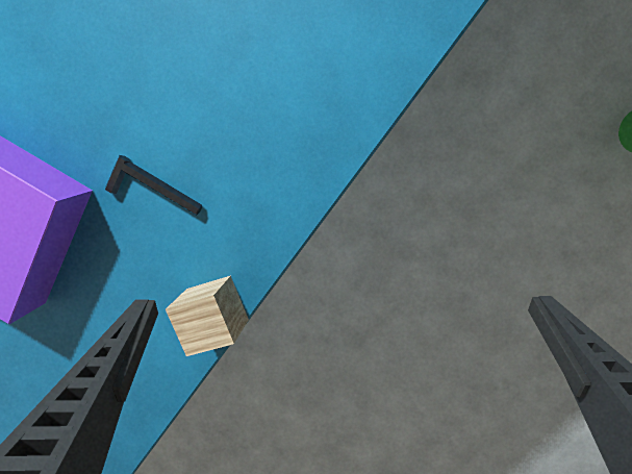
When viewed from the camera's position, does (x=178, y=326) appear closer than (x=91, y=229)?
Yes

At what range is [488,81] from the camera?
0.892 m

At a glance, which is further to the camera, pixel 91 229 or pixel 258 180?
pixel 91 229

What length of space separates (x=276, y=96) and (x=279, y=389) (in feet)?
3.135

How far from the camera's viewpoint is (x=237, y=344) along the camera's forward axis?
3.680 ft

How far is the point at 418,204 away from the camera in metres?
0.974

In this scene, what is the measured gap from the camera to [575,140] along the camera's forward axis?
0.900 meters

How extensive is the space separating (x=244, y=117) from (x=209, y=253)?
102 mm

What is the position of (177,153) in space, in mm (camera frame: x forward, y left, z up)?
(327, 97, 58)

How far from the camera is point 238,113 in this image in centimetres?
31.3

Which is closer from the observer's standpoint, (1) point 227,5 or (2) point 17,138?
(1) point 227,5

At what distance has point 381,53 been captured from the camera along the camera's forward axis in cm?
29.2

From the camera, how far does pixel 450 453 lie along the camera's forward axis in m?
1.126

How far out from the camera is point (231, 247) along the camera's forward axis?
0.341m

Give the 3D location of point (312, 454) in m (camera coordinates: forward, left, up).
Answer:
(1.180, 0.008, -0.549)

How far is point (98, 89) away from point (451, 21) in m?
0.237

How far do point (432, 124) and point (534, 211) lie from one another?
0.273 m
